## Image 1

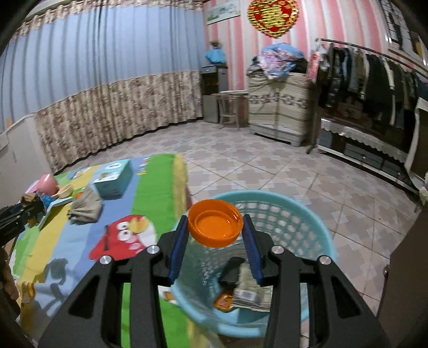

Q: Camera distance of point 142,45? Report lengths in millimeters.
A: 1768
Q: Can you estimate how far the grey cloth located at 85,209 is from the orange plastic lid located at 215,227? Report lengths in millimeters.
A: 320
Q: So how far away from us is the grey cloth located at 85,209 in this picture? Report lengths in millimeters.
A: 269
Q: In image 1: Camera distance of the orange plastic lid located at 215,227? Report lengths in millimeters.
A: 112
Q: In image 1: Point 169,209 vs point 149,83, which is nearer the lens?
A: point 169,209
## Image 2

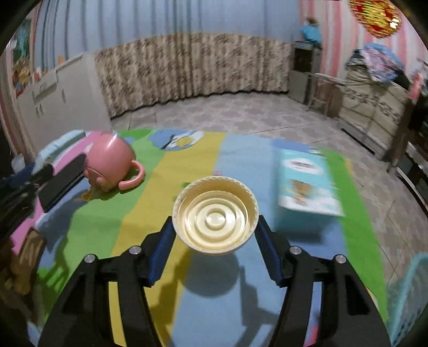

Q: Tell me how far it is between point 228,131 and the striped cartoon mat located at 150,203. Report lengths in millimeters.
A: 1242
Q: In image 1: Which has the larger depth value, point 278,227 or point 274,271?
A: point 278,227
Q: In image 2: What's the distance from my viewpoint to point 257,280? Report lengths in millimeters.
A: 137
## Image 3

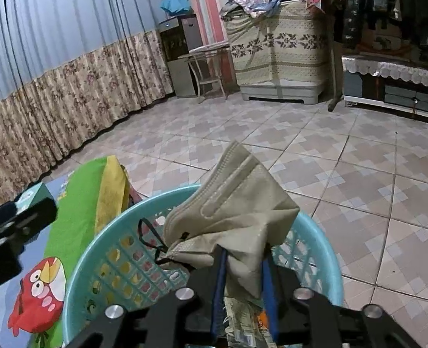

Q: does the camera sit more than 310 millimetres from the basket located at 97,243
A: nope
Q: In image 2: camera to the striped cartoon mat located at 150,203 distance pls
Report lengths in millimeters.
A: 210
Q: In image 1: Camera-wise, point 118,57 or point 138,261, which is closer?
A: point 138,261
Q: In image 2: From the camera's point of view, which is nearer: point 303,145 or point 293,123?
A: point 303,145
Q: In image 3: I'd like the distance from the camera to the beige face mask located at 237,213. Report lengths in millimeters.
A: 124
